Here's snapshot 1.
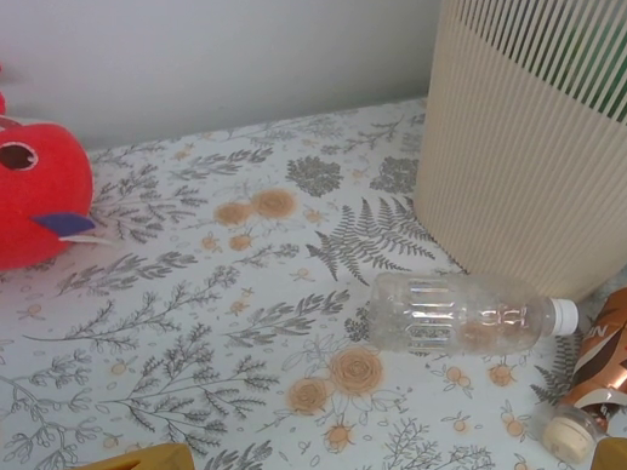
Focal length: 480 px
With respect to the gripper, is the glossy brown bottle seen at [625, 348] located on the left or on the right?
Right

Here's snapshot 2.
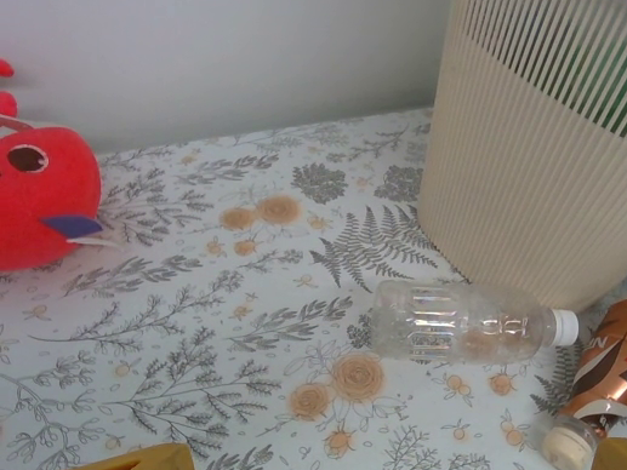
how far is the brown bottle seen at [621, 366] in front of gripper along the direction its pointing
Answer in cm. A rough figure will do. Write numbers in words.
Twenty-three centimetres

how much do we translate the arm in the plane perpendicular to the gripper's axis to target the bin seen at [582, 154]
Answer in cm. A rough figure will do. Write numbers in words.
Right: twelve centimetres, then up: two centimetres

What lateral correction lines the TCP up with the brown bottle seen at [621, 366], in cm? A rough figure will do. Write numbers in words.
Right: seventeen centimetres

